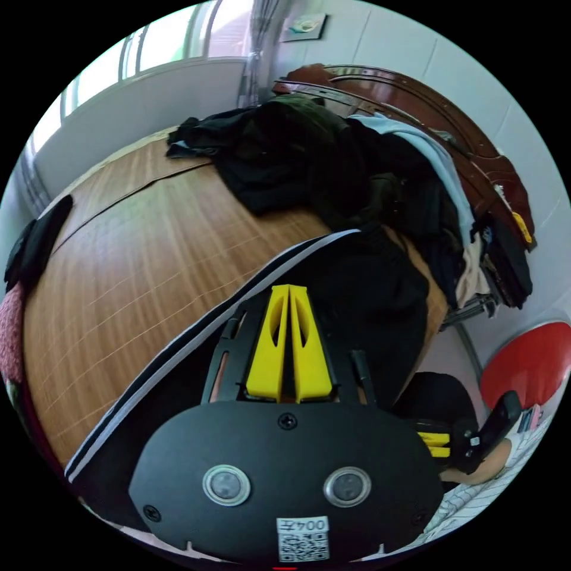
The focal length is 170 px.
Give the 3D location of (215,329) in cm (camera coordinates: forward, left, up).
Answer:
(25.8, 12.1, -6.2)

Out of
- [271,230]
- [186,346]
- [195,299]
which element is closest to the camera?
[186,346]

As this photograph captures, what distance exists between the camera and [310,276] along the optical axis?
1.103 feet

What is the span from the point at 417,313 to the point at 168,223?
711 millimetres

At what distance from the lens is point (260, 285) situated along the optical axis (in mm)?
302

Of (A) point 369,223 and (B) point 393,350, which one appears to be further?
(A) point 369,223

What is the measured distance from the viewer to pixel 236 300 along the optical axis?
0.900ft

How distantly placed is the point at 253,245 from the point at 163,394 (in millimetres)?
383

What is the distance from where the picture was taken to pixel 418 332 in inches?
12.03

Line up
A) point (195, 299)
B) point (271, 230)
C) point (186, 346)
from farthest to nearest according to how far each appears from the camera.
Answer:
1. point (271, 230)
2. point (195, 299)
3. point (186, 346)

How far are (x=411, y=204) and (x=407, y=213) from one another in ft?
0.156

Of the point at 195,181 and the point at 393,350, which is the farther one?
the point at 195,181

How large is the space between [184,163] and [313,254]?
0.771 metres

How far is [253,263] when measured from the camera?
1.311 feet

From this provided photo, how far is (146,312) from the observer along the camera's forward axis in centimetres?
29.6

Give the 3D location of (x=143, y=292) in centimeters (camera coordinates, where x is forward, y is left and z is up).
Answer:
(31.2, 34.9, 0.0)

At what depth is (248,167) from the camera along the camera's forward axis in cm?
53.3

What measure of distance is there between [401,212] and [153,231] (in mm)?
891

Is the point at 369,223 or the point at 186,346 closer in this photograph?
the point at 186,346

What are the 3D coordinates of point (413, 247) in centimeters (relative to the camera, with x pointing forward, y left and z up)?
(54.7, -50.2, 18.1)

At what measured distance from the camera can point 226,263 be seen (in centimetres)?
38.5

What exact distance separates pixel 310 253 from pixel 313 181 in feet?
0.984

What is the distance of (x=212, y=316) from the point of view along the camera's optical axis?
0.270 meters
